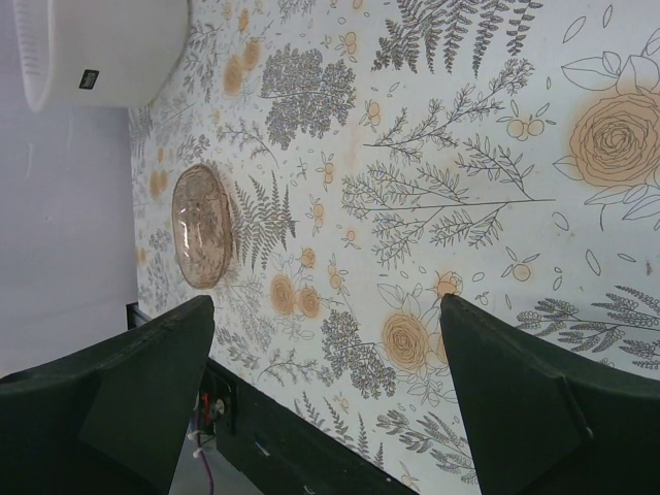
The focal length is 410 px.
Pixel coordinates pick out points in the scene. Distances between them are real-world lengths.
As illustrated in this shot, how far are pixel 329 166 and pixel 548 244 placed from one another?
17.6 cm

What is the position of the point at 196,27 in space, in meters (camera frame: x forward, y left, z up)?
(0.482, 0.161, 0.270)

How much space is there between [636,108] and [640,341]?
0.104 metres

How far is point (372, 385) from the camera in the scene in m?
0.310

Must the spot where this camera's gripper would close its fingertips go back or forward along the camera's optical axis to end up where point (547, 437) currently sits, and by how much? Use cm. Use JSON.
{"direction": "back", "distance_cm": 7.4}

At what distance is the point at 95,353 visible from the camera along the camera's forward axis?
90 millimetres

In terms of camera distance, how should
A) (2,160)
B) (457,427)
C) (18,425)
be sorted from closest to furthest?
(18,425), (457,427), (2,160)

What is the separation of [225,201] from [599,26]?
354 mm

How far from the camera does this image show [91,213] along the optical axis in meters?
0.714

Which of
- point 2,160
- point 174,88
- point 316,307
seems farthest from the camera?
point 2,160

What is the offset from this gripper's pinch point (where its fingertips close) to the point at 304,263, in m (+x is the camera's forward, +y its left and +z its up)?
(0.212, 0.021, 0.009)

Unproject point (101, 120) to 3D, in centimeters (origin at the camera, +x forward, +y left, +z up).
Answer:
(70.5, 40.2, 23.2)

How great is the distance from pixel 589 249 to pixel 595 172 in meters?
0.036

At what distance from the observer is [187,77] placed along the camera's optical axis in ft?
1.678

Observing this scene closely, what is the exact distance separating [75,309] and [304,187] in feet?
1.942

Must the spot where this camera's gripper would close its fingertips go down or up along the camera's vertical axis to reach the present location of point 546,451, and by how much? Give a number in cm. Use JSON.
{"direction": "down", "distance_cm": 1.9}

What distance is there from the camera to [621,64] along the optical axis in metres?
0.178

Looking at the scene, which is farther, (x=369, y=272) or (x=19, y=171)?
(x=19, y=171)

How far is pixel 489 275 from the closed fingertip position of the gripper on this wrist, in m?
0.125

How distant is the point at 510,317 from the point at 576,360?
148 millimetres

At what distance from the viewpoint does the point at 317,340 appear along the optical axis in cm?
35.8

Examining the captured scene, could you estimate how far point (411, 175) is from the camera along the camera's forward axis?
267mm

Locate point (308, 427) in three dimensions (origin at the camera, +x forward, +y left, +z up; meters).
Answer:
(0.378, 0.020, -0.164)

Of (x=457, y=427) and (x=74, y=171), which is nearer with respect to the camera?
(x=457, y=427)

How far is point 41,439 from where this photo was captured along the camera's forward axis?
2.39 inches

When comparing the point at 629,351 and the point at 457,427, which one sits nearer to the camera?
the point at 629,351

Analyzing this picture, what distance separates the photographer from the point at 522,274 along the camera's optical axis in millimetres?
219
